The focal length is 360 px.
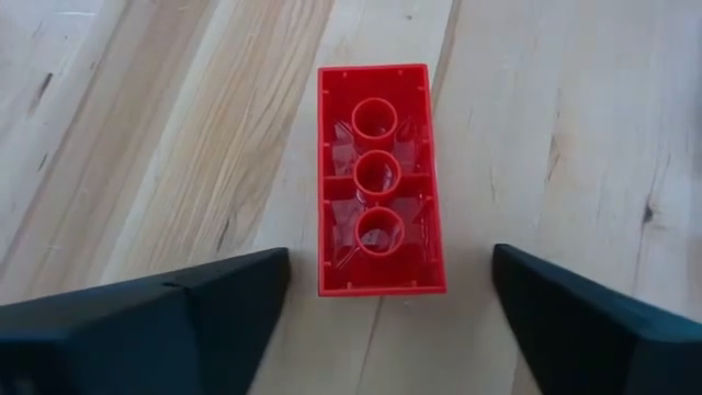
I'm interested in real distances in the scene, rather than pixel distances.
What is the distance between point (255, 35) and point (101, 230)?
0.277 ft

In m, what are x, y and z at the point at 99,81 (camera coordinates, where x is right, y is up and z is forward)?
(-0.092, 0.043, 0.126)

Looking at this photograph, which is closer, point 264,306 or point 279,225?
point 264,306

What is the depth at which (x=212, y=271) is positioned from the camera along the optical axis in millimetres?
81

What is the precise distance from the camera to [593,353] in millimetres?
66

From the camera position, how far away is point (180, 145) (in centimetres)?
12.0

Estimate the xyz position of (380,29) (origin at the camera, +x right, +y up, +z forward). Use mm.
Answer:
(9, 62, 127)

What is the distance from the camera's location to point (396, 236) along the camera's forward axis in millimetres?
89

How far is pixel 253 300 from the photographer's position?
8.4 centimetres

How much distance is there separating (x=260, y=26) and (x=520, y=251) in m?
0.116

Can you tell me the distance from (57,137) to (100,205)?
0.102 feet

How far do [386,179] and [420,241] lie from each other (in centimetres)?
1.9

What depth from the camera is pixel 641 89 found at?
4.67 inches

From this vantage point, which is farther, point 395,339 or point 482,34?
point 482,34

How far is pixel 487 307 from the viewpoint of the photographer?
105mm

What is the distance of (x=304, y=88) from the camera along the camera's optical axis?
4.84 inches

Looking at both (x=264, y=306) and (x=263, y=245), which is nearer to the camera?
(x=264, y=306)

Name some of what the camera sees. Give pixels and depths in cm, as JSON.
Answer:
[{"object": "red block", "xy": [377, 180], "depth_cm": 9.7}]
